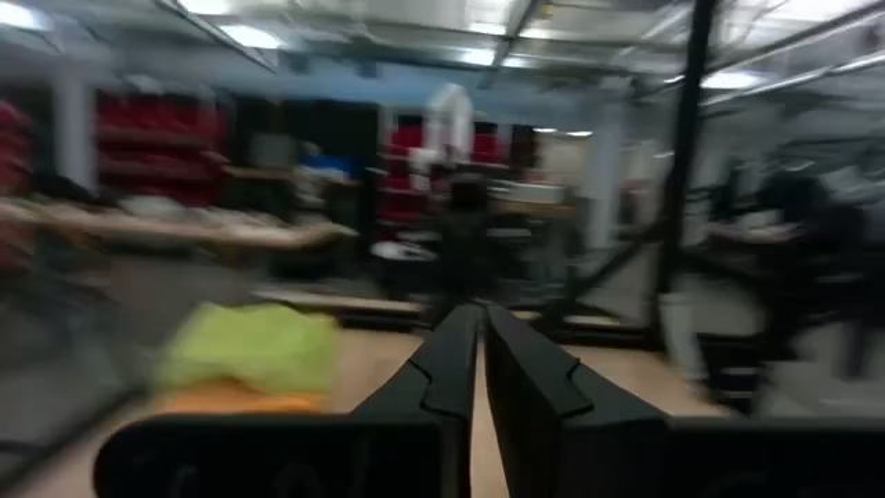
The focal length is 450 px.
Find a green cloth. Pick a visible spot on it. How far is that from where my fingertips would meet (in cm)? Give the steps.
Where the fingertips would meet: pixel (487, 332), depth: about 11.0 cm
Green cloth: pixel (263, 345), depth: about 46.8 cm
Forward = object depth - fingertip depth = 46.8 - 11.0 = 35.8 cm
Right of the fingertips: about -20.2 cm
Down from the fingertips: about 7.7 cm
Total distance = sqrt(forward^2 + right^2 + down^2) = sqrt(35.8^2 + (-20.2)^2 + 7.7^2) = 41.8 cm
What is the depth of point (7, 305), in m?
2.977
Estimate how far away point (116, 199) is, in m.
2.436
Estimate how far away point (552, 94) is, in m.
4.442
